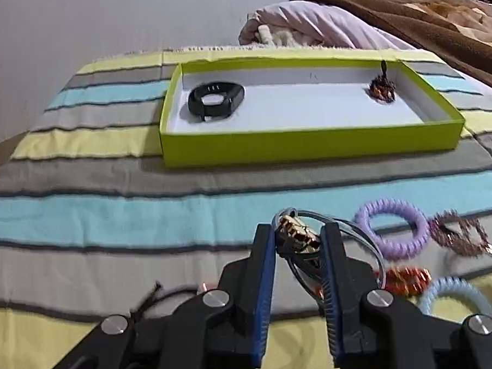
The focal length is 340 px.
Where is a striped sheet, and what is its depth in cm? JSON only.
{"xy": [77, 225], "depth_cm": 20.0}
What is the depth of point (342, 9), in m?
0.720
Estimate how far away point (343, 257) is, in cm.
9.7
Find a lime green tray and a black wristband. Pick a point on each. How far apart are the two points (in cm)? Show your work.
Lime green tray: at (301, 109), depth ≈ 34.9 cm
Black wristband: at (232, 93), depth ≈ 33.0 cm
Offset in the image plane ≈ 7.1 cm
Depth offset = 34.9 − 33.0 = 1.9 cm
Straight-line distance = √(offset in the image plane² + depth offset²) = √(7.1² + 1.9²) = 7.3 cm
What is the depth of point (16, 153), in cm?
25.2
